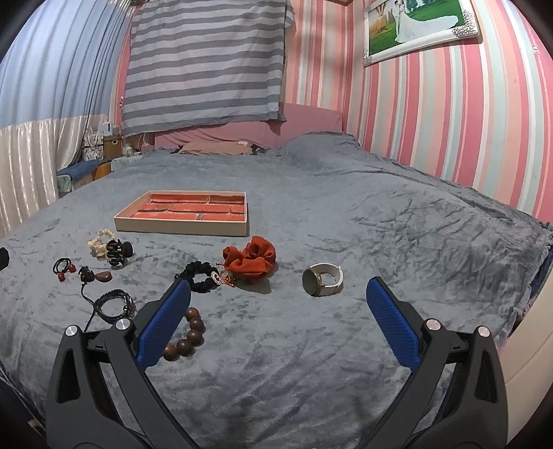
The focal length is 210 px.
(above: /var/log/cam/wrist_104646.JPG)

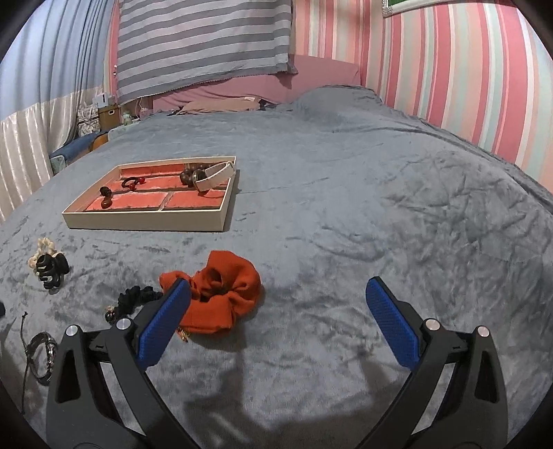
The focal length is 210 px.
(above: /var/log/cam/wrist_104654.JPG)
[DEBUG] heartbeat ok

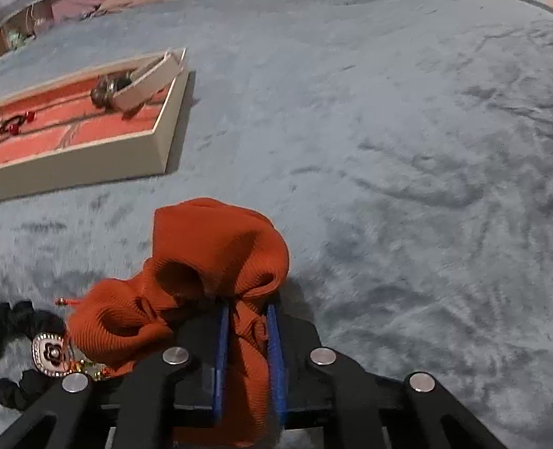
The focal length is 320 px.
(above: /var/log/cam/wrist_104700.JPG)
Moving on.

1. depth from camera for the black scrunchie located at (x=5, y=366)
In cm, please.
about 11.4 centimetres
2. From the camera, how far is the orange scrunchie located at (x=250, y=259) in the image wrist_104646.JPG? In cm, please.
about 34.4 centimetres
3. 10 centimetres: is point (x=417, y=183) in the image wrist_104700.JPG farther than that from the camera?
yep
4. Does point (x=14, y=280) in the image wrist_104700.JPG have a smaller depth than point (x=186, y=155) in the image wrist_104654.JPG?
yep
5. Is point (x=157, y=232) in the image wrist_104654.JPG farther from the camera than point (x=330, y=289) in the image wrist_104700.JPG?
yep
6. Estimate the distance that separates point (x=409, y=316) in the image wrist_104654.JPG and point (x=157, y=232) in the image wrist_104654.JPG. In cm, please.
about 30.9 centimetres
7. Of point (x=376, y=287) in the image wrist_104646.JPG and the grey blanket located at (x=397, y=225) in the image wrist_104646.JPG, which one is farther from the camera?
the grey blanket located at (x=397, y=225) in the image wrist_104646.JPG
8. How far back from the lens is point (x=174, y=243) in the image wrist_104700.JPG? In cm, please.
about 10.1 centimetres
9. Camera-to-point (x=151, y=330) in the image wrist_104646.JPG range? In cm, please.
about 6.6 centimetres
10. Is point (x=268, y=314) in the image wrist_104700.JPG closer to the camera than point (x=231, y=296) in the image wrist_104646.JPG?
yep
